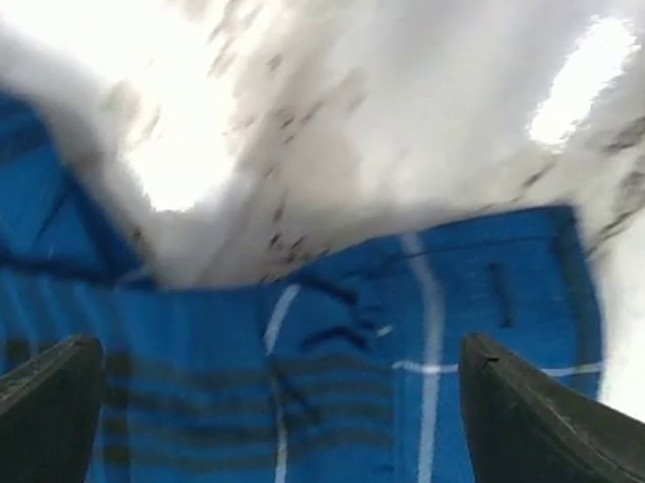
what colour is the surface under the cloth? whitish with dark marks
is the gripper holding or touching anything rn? It looks like its dark fingers are at the fabric, but I can't tell if they're gripping it.
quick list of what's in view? blue striped fabric, pale marked surface, two dark gripper fingers
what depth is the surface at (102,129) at around 19.2 cm
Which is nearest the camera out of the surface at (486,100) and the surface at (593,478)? the surface at (593,478)
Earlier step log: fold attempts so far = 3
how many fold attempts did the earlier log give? The log gave 3 fold attempts.
